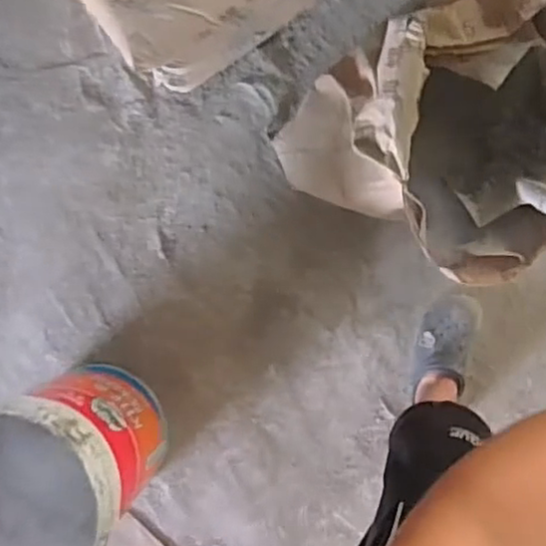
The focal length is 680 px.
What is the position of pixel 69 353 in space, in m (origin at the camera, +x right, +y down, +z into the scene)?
(-0.419, 0.166, 1.447)

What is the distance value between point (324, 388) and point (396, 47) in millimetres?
676

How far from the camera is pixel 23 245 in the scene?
4.594 ft

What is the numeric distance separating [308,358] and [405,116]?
0.566 metres

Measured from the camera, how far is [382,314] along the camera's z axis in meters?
1.297

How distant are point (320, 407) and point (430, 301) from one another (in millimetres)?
302

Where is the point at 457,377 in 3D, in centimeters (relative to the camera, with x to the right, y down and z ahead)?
(33.7, 19.0, 121.9)

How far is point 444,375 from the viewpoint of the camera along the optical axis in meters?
1.193

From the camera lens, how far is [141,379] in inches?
53.73

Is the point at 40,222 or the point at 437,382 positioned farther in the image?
the point at 40,222

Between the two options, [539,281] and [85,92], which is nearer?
[539,281]

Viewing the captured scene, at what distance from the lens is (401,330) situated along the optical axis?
1.292 meters

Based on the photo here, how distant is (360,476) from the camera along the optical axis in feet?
4.350

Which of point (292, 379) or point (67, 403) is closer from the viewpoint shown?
point (67, 403)

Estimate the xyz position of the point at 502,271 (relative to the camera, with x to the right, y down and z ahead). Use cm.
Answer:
(36.0, -0.2, 104.2)

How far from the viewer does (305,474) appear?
1353mm

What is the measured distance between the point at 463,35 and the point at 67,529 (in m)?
0.936

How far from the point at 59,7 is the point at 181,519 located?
1037mm

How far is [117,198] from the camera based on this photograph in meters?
1.367

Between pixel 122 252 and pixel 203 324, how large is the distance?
215mm

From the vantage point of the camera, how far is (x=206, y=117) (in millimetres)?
1317
